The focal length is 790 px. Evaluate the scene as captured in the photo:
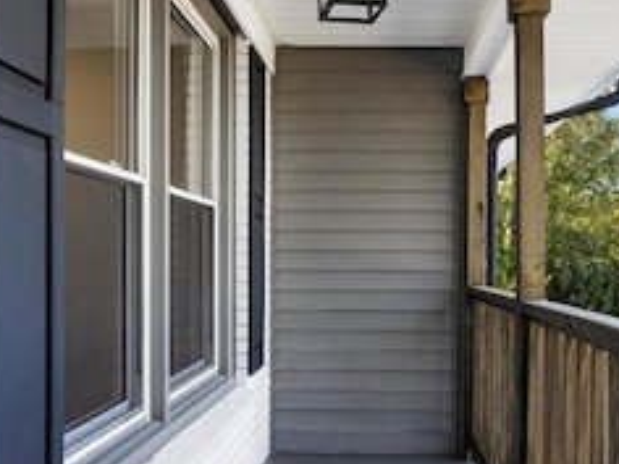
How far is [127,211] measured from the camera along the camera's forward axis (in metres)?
2.61

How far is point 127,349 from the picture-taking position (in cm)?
261

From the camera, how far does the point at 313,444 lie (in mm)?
5010

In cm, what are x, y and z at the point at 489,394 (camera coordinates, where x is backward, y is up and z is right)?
(-409, -86, 96)

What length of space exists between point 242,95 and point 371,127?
1.02 metres

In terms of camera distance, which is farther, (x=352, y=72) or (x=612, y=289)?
(x=612, y=289)

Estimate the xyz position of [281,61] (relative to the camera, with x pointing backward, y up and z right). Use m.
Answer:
(-5.12, 1.08, -0.16)

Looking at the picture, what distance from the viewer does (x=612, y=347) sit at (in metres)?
1.95

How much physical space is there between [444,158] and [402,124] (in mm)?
344

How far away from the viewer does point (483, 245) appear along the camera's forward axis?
4.95 meters

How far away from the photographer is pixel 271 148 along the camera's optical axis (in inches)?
201

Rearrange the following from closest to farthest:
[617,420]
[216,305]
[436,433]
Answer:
[617,420], [216,305], [436,433]

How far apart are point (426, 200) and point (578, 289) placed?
6.50 metres

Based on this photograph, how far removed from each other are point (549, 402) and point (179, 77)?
6.56 ft

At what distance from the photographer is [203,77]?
12.8 ft

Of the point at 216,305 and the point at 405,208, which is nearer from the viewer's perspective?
the point at 216,305

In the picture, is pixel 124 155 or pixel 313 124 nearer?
pixel 124 155

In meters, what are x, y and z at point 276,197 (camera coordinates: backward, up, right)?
(-5.11, 0.21, -0.19)

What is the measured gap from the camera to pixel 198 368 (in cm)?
370

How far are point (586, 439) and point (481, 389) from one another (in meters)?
2.17

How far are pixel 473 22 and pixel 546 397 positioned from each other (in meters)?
2.45

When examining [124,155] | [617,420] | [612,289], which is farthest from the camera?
[612,289]

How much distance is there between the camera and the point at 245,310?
4.28 metres
